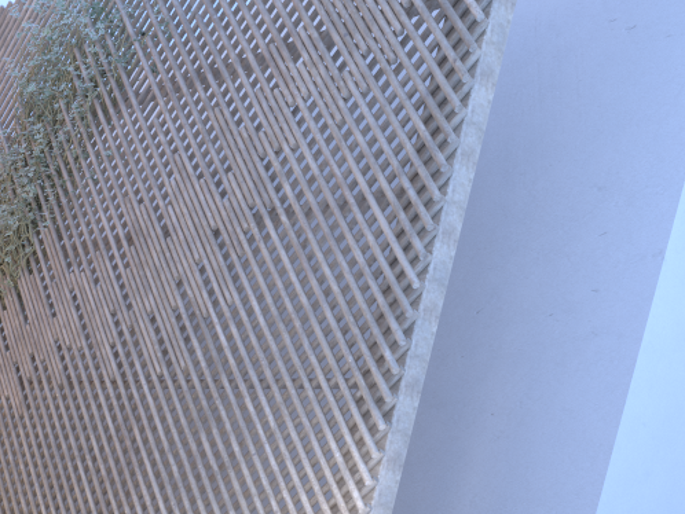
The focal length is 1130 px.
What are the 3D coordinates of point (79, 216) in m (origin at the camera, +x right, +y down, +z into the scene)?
(-1.49, -0.24, 6.99)

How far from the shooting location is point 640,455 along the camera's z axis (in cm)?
520

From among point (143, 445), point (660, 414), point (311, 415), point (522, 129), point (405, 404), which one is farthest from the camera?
point (311, 415)

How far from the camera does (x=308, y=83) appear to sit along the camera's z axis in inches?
230

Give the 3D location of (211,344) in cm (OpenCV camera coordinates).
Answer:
(-62, 37, 572)

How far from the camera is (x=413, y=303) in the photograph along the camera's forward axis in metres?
5.00

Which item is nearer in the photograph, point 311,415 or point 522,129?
point 522,129

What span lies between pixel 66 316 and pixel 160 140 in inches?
41.6

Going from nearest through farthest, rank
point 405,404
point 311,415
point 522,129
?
point 405,404, point 522,129, point 311,415

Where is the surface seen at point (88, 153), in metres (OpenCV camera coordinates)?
(-1.44, -0.56, 7.13)

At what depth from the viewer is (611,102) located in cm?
595

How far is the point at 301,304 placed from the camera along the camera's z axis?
5.45 metres

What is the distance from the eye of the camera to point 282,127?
19.3 ft

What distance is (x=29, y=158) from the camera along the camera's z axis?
7.66 meters

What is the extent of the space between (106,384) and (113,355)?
0.16 meters

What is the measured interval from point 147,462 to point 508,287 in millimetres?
1932

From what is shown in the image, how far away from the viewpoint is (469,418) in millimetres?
5844

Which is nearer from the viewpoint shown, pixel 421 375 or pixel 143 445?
pixel 421 375

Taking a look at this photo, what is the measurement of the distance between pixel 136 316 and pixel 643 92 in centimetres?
255

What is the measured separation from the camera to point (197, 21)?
6692 mm

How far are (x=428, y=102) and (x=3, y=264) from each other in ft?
11.0

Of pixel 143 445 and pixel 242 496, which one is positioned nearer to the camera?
pixel 242 496

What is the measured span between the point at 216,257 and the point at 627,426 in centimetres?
210
